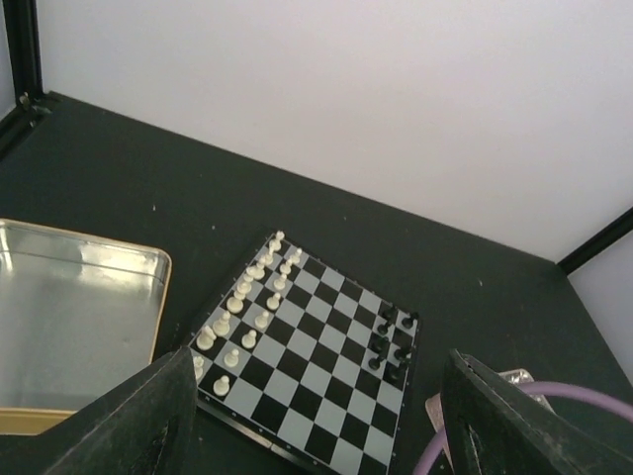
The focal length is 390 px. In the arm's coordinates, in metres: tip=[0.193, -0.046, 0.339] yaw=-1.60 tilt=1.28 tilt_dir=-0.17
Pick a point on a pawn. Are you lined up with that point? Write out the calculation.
Pawn: pixel (221, 386)
Where the gripper would land if lowered straight down: below the picture
Offset right in the picture ≈ 0.028 m
Offset up in the picture ≈ 0.135 m
Picture right, in the arm's axes = (cos(yaw), sin(yaw)) = (cos(-1.60), sin(-1.60)) = (-0.029, -1.000)
Picture up, in the arm's axes = (-sin(yaw), cos(yaw)) = (1.000, -0.029)
Move = offset right * picture right + offset up * picture up = 0.028 * (-0.029, -1.000) + 0.135 * (1.000, -0.029) = (0.134, -0.032) m
New position = tip + move = (0.193, -0.046) + (0.134, -0.032) = (0.327, -0.078) m
Length of the move = sqrt(0.134^2 + (-0.032)^2) = 0.138 m
Lined up (within 0.02 m)? 0.138 >= 0.02, so no
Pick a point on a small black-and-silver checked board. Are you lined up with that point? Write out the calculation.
Small black-and-silver checked board: pixel (307, 396)
Where the gripper would land if lowered straight down: below the picture
Offset right in the picture ≈ 0.126 m
Offset up in the picture ≈ 0.145 m
Picture right, in the arm's axes = (cos(yaw), sin(yaw)) = (cos(-1.60), sin(-1.60)) = (-0.029, -1.000)
Picture up, in the arm's axes = (-sin(yaw), cos(yaw)) = (1.000, -0.029)
Move = offset right * picture right + offset up * picture up = 0.126 * (-0.029, -1.000) + 0.145 * (1.000, -0.029) = (0.141, -0.130) m
New position = tip + move = (0.193, -0.046) + (0.141, -0.130) = (0.334, -0.176) m
Length of the move = sqrt(0.141^2 + (-0.130)^2) = 0.192 m
Lined up (within 0.02 m)? 0.192 >= 0.02, so no
